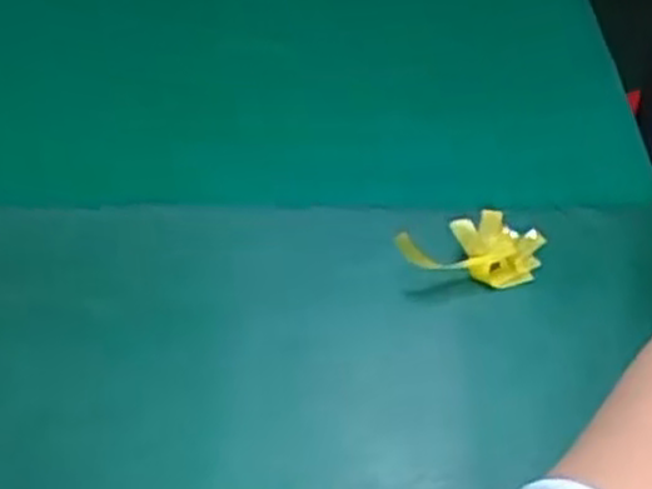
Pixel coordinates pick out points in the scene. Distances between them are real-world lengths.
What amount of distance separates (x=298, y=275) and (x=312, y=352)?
0.142 feet

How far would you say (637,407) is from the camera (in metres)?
0.335

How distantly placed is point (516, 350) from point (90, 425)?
186 mm

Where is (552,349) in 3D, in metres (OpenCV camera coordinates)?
(0.105, 0.049, 0.445)

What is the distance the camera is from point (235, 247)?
1.571 feet

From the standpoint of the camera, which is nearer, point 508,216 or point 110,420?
point 110,420

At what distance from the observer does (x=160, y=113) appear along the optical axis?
1.055m

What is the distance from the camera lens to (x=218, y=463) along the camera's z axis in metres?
0.409

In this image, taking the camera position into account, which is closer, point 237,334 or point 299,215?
point 237,334

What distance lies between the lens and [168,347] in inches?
17.56

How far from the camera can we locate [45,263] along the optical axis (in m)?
0.477

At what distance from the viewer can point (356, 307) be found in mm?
451

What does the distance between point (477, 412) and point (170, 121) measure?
715mm

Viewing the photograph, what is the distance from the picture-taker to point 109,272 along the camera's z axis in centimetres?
47.0

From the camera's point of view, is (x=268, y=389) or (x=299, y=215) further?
(x=299, y=215)

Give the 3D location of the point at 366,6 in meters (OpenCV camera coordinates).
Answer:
(0.039, -0.226, 0.938)

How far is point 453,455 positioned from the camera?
39.7cm

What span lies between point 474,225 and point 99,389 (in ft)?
0.612

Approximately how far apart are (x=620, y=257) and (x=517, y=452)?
13.6 centimetres

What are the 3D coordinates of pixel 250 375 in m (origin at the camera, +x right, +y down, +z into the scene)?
(-0.032, 0.057, 0.434)

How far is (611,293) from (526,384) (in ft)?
0.242
